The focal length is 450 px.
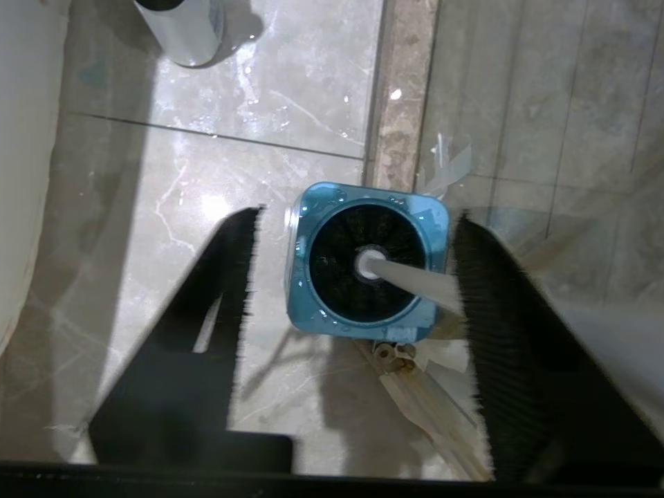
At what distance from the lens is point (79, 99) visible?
0.420m

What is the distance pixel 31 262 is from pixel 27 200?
2.63 inches

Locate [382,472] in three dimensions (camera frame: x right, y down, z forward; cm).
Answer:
(5.7, 25.2, 50.3)

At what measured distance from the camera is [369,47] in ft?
1.509

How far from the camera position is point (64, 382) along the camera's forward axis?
0.441 metres

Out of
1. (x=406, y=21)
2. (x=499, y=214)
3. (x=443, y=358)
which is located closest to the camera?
(x=443, y=358)

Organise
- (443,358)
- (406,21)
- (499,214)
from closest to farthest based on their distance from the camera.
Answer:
1. (443,358)
2. (406,21)
3. (499,214)

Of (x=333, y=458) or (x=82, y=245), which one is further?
(x=333, y=458)

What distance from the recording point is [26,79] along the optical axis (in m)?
0.362

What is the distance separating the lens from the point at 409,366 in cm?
41.0

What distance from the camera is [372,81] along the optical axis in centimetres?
46.3

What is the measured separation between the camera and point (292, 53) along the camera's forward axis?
44.9 centimetres

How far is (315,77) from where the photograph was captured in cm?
45.5

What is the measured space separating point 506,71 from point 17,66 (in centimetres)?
45.2

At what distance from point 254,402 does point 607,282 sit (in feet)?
1.361

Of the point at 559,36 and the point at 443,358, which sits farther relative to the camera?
the point at 559,36

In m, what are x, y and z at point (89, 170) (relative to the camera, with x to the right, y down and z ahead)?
(-0.240, -0.078, 0.427)

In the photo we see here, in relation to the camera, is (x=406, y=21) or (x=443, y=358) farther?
(x=406, y=21)

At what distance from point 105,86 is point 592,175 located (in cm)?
51.5

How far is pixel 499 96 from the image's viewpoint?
18.29 inches

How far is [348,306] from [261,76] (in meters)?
0.271

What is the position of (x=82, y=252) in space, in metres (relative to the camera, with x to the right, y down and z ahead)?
(-0.250, 0.003, 0.433)

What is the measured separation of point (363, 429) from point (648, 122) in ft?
1.509
